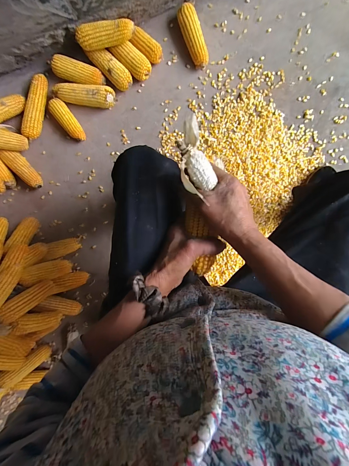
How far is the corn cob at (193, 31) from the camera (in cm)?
71.8
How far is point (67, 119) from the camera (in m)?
0.734
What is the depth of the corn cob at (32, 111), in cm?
75.5
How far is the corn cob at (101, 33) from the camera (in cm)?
67.1
